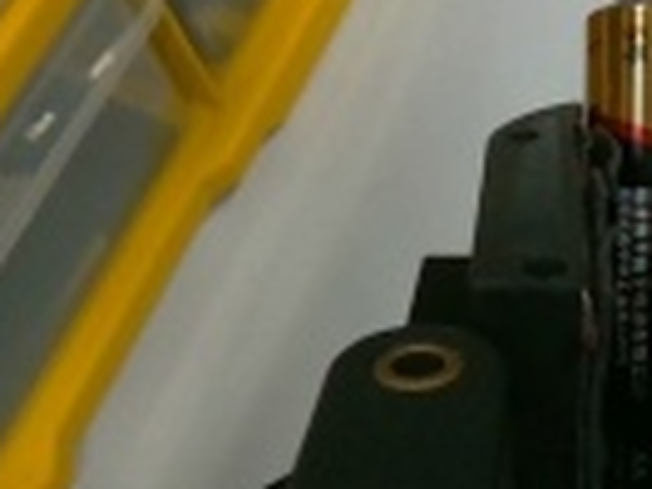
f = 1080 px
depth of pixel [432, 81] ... 338 mm
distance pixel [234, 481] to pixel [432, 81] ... 132 mm
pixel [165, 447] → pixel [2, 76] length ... 125 mm
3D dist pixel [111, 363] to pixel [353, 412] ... 246 mm
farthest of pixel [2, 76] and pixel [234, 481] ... Pixel [234, 481]
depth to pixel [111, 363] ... 306 mm
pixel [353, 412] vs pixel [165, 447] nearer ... Pixel [353, 412]
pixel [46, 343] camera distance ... 297 mm
